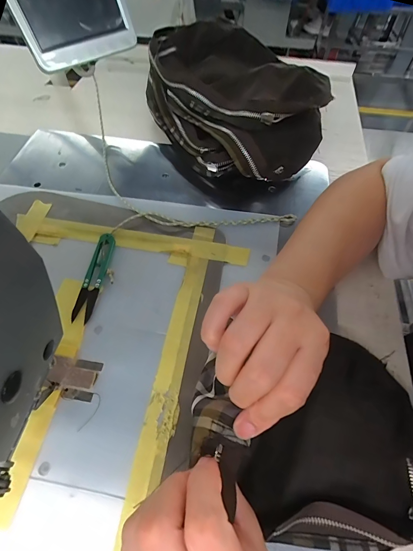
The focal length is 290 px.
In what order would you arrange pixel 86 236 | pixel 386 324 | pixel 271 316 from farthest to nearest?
1. pixel 86 236
2. pixel 386 324
3. pixel 271 316

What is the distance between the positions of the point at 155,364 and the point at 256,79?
1.279 feet

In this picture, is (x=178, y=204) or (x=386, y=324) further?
(x=178, y=204)

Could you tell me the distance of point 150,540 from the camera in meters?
0.113

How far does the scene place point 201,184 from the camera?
1.346 feet

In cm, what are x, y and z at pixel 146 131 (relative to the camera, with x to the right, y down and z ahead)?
(-10.2, -24.5, 49.3)

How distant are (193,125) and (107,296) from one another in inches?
9.64

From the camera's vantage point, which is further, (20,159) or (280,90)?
(20,159)

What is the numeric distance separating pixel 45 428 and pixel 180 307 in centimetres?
15.4

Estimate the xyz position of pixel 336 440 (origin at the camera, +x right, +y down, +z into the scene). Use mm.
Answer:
(102, 130, 228)

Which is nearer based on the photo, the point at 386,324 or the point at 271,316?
the point at 271,316

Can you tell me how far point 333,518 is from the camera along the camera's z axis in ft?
0.677

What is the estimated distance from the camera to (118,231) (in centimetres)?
34.8

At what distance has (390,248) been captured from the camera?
30.6 centimetres

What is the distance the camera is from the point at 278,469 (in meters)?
0.213

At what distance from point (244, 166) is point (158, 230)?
5.13 inches

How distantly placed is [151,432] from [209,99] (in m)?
0.398

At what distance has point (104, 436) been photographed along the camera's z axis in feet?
0.788

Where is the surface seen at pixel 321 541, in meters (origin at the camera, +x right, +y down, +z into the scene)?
(0.082, 0.188, 0.205)

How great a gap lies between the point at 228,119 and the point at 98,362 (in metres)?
0.316

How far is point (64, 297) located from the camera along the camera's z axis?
0.994 ft

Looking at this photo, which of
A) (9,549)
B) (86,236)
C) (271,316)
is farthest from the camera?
(86,236)

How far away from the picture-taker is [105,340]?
285 millimetres
